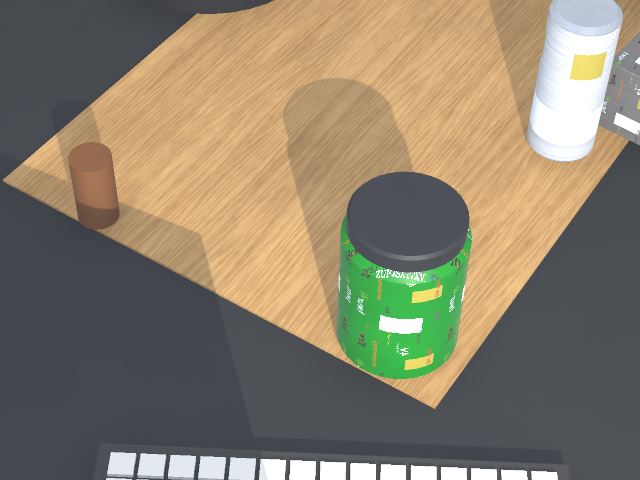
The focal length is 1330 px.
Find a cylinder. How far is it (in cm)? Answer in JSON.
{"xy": [94, 185], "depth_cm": 95.6}
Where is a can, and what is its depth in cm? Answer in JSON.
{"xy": [573, 77], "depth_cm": 97.9}
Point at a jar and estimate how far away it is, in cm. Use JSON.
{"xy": [402, 274], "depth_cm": 82.1}
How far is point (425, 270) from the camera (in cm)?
81.9
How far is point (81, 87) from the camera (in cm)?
110.2
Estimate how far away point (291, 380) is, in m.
0.902
